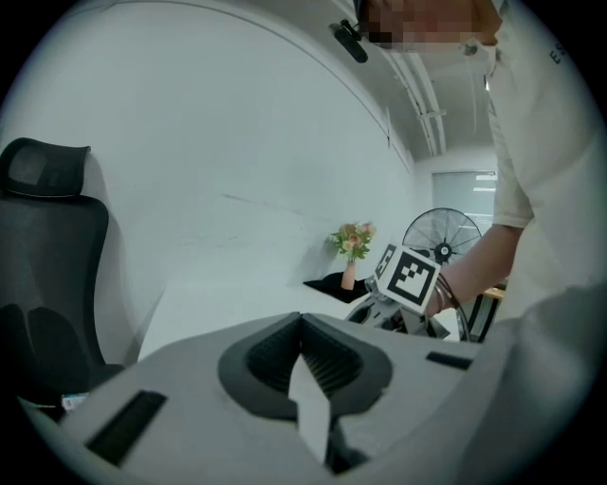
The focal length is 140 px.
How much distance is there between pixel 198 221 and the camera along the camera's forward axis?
0.37 meters

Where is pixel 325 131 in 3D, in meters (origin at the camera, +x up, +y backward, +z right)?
(0.599, -0.648, 0.113)

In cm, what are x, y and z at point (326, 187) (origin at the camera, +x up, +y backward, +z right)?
(27.8, -68.2, 11.0)

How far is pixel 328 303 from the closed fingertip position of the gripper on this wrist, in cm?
39.3

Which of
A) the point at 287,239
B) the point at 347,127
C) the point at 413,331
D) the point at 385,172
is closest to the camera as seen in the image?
the point at 413,331

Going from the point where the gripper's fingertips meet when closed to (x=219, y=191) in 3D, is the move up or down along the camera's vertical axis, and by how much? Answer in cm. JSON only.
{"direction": "up", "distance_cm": 21.4}

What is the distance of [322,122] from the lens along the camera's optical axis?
2.066 feet

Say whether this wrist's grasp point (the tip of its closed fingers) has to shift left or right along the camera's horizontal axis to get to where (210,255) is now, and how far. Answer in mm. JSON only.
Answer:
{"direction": "left", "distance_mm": 304}

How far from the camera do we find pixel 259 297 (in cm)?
42.3

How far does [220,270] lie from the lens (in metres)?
0.42

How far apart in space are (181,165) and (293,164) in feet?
1.34

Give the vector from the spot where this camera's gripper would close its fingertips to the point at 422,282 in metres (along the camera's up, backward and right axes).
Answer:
(0.004, -0.033, 0.136)

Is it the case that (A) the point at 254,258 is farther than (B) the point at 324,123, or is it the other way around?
(B) the point at 324,123

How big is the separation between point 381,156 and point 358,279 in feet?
3.62

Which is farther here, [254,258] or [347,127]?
[347,127]

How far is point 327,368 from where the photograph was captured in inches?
2.62

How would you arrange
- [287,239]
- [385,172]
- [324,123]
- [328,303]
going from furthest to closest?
[385,172] > [324,123] > [287,239] > [328,303]

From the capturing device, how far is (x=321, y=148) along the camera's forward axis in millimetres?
637

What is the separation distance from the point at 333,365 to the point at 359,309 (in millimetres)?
188

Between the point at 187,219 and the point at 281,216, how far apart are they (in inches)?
12.64

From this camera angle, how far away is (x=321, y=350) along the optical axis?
7.2 centimetres

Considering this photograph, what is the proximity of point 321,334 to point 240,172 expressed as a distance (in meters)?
0.51

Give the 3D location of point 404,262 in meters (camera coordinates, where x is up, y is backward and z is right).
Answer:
(-0.025, -0.154, 0.123)

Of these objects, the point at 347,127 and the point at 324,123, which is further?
the point at 347,127

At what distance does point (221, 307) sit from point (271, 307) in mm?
136

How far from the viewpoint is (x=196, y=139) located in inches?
12.73

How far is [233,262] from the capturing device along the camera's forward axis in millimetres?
450
